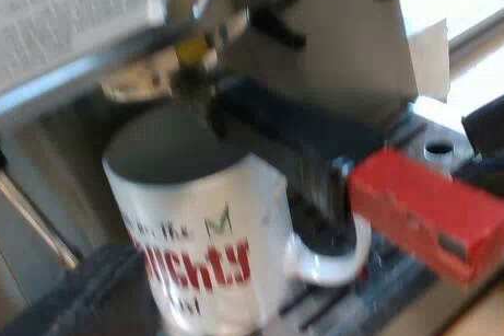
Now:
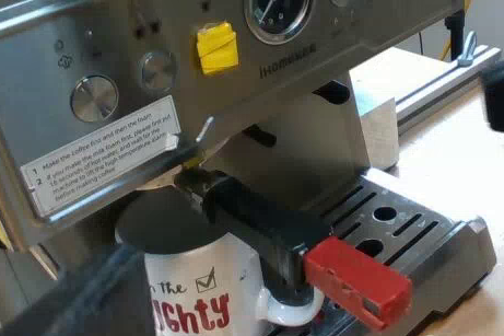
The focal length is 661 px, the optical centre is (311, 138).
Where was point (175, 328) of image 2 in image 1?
[182, 284]
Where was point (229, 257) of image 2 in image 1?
[247, 193]
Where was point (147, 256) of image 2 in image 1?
[142, 188]
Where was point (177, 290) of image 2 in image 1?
[182, 234]
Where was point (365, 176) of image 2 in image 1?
[413, 107]
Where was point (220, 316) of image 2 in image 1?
[238, 269]
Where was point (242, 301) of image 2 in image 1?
[265, 250]
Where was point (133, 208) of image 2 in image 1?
[126, 133]
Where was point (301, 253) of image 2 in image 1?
[344, 171]
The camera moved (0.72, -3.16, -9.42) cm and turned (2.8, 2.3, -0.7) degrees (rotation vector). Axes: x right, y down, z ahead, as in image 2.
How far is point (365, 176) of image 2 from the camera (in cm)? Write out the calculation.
Same point in image 1: (413, 107)
Lens distortion: small
Corrected for the turn = (413, 107) rotated by (-2.8, -2.3, 0.7) degrees = (386, 140)
Shift in y = 140 - 176 = -36 px
Pixels from centre = 140 - 138 = 2 px
Depth = (focal length * move down - pixels from centre * move ahead) / shift = (661 * (-3.16) - 2 * (-9.42)) / (-36) = (-2088.76 - (-18.84)) / (-36) = -2069.92 / (-36) = 57.5 cm
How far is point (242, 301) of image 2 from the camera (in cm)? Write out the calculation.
Same point in image 1: (265, 250)
Lens distortion: small
Corrected for the turn = (265, 250) rotated by (-2.8, -2.3, 0.7) degrees = (236, 283)
Shift in y = 283 - 301 = -18 px
Pixels from centre = 283 - 138 = 145 px
Depth = (focal length * move down - pixels from centre * move ahead) / shift = (661 * (-3.16) - 145 * (-9.42)) / (-18) = (-2088.76 - (-1365.9)) / (-18) = -722.86 / (-18) = 40.2 cm
